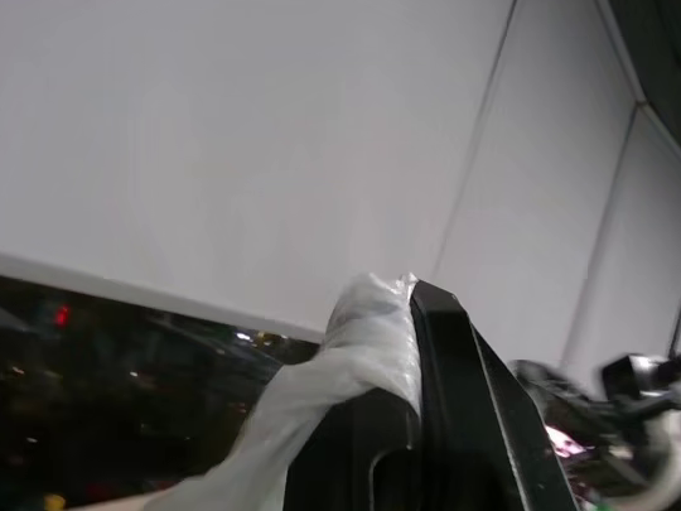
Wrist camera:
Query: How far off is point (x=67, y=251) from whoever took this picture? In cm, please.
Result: 71.1 cm
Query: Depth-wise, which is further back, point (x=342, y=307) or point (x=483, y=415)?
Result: point (x=342, y=307)
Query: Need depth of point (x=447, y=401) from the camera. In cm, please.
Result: 6.2 cm
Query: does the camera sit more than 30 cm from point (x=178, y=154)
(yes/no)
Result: yes
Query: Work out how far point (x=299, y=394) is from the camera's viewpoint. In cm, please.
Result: 7.2 cm
